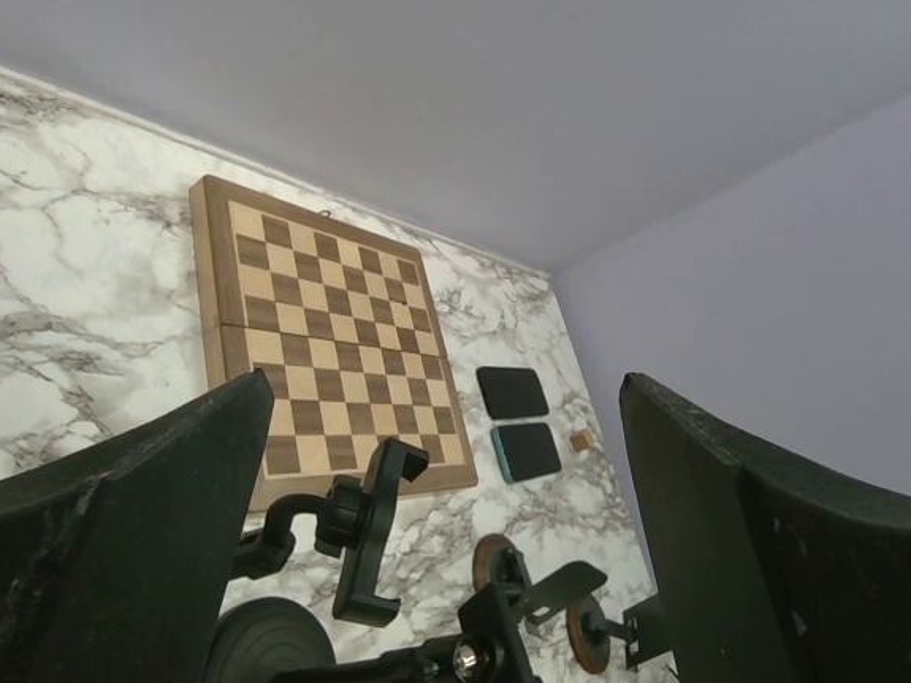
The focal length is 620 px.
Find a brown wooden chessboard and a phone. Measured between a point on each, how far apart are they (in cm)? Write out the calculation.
Brown wooden chessboard: pixel (316, 301), depth ≈ 57.3 cm
Phone: pixel (523, 446), depth ≈ 79.8 cm
Offset across the image ≈ 27.9 cm
Depth offset = 79.8 − 57.3 = 22.5 cm
Straight-line distance = √(offset across the image² + depth offset²) = √(27.9² + 22.5²) = 35.8 cm
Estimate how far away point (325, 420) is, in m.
0.522
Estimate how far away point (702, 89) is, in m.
0.732
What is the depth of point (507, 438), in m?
0.773
